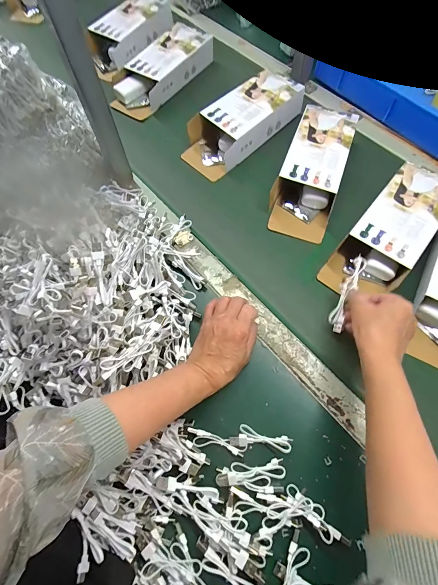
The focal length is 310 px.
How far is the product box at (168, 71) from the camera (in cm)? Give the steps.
Endpoints: (114, 109), (205, 33)
Actual span ≈ 26.0 cm
Apparent span = √((205 − 114)² + (109 − 33)²) = 119 px
Distance from the camera = focal length × actual span ÷ apparent span = 310 × 26.0 ÷ 119 = 67.7 cm
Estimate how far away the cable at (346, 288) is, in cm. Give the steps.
Endpoints: (359, 255), (333, 332)
Actual span ≈ 11.6 cm
Apparent span = √((359 − 333)² + (332 − 255)²) = 81 px
Distance from the camera = focal length × actual span ÷ apparent span = 310 × 11.6 ÷ 81 = 44.4 cm
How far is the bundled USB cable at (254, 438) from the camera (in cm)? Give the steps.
Endpoints: (230, 437), (288, 453)
Actual span ≈ 7.4 cm
Apparent span = √((288 − 230)² + (453 − 437)²) = 60 px
Distance from the camera = focal length × actual span ÷ apparent span = 310 × 7.4 ÷ 60 = 38.2 cm
